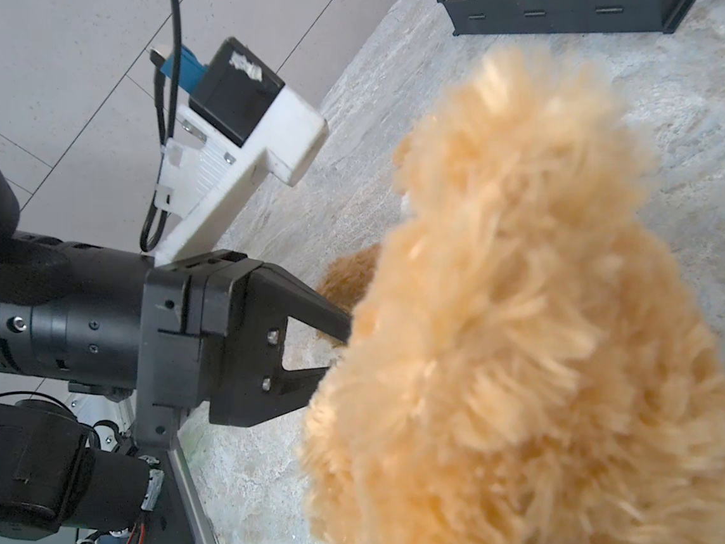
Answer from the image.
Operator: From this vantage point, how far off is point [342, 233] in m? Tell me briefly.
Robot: I'd say 0.461m.
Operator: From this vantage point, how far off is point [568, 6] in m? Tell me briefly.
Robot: I'd say 0.366m.
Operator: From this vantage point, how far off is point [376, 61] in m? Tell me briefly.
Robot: I'd say 0.603m.
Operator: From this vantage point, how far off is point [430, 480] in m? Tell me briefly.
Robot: I'd say 0.061m.
